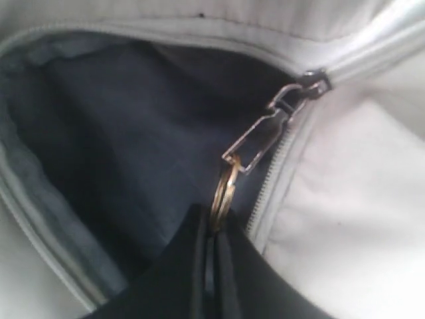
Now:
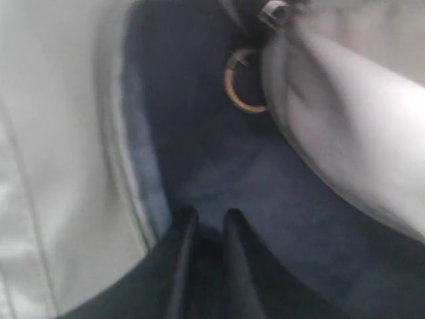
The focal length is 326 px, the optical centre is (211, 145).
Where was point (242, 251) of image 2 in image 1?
on the gripper
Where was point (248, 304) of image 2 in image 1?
on the gripper
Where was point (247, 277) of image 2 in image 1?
on the gripper
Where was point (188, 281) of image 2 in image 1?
on the gripper
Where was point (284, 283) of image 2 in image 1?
on the gripper
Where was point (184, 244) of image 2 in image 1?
on the gripper
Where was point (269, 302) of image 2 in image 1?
on the gripper
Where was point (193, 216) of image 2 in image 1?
on the gripper
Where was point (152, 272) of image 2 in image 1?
on the gripper
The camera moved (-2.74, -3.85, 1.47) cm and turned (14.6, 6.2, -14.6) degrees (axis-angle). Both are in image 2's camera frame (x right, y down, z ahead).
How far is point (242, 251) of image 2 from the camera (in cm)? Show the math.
Same point in image 1: it moves with the camera, so can't triangulate
Depth by eye ~ 8.7 cm
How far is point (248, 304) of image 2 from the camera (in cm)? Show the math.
Same point in image 1: it moves with the camera, so can't triangulate
Depth by eye ~ 6.6 cm
